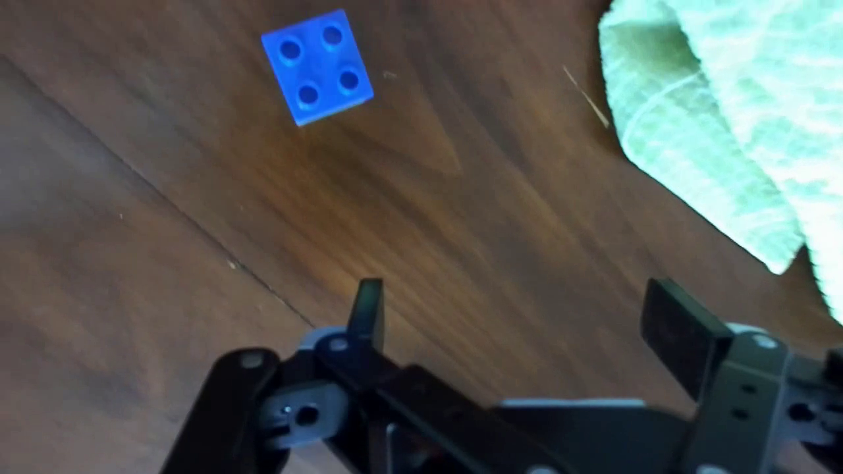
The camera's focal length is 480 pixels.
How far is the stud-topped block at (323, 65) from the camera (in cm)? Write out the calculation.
Real span ≈ 3.2 cm
Opposite edges: (278, 82), (359, 52)
Apparent span = √((359 - 278)² + (82 - 52)²) = 86 px
Distance from the camera = focal length × real span / apparent span = 480 × 3.2 / 86 = 17.9 cm
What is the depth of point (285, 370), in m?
0.113
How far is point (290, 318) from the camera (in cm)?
23.9
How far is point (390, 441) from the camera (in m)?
0.096
